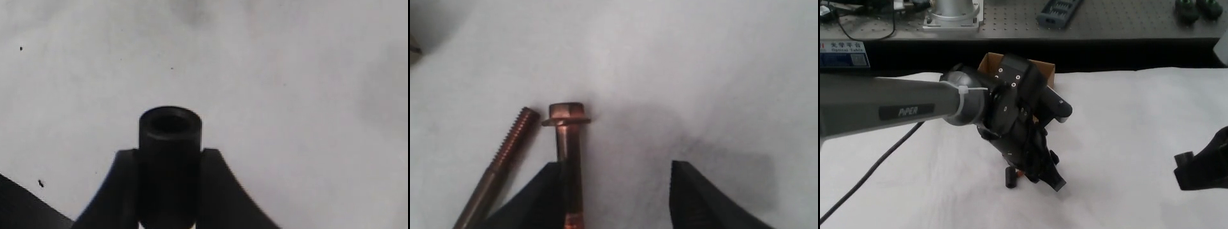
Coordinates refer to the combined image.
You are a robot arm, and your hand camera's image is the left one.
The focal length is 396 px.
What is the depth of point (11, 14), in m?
0.42
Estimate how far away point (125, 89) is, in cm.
36.8
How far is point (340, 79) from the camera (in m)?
0.32
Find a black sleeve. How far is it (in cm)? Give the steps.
Pixel: (168, 174)
Opposite edges: (139, 171), (200, 171)
Apparent size = 200 - 139 = 61 px
Actual size: about 1.6 cm
Distance from the camera = focal length * actual size / apparent size = 396 * 1.6 / 61 = 10.4 cm
